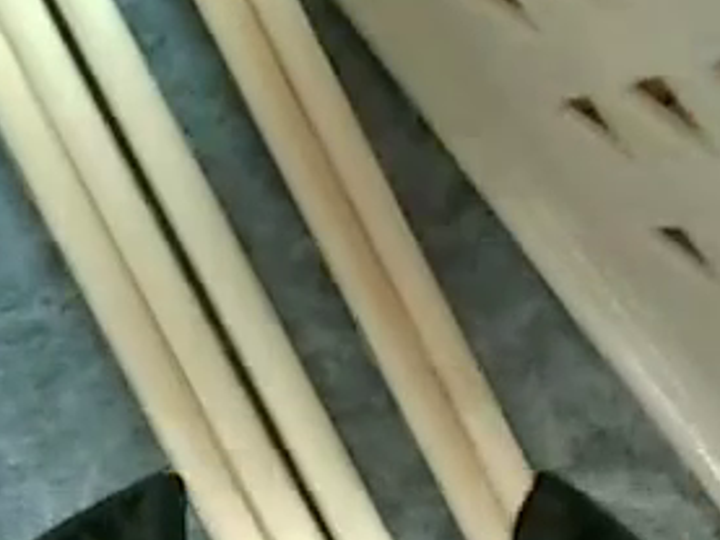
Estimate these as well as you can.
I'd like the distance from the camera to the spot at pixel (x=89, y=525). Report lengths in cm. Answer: 11.2 cm
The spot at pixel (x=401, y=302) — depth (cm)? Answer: 14.3 cm
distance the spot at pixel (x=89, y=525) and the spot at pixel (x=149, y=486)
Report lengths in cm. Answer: 0.9 cm
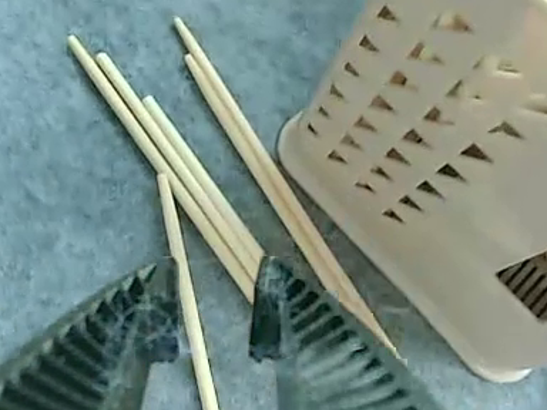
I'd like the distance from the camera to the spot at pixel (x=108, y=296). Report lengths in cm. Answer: 11.1 cm
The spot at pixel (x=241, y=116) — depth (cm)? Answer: 28.4 cm
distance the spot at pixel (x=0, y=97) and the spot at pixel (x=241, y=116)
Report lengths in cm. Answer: 10.4 cm
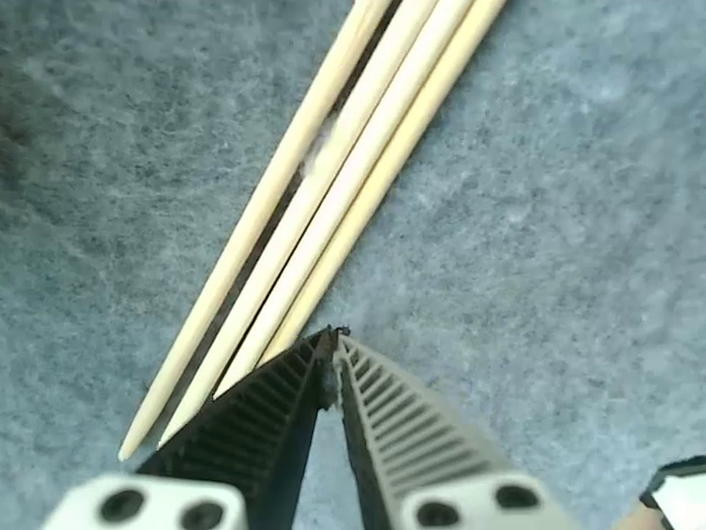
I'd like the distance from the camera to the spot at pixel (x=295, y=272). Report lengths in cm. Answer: 11.9 cm
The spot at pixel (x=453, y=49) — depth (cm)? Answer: 9.7 cm
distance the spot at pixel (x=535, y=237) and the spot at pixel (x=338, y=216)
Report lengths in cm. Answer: 4.7 cm
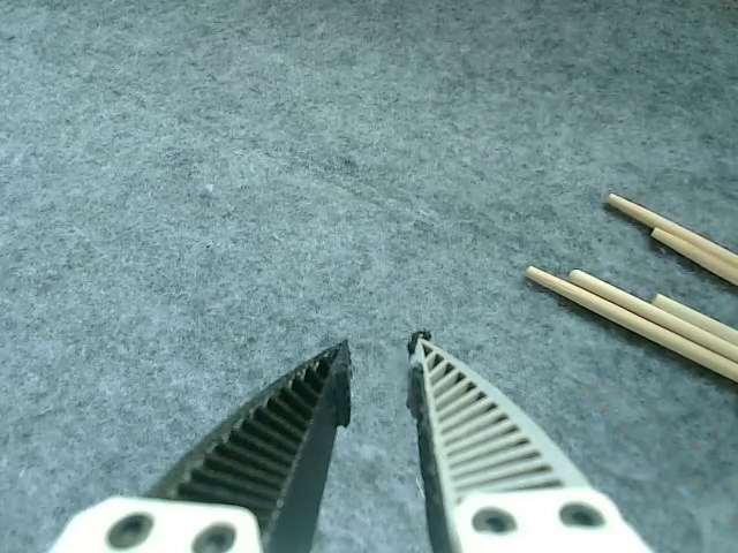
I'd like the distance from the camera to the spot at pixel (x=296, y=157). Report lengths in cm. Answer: 22.7 cm
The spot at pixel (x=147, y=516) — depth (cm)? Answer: 7.4 cm
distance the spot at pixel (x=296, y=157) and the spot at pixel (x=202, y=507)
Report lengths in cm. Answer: 17.4 cm
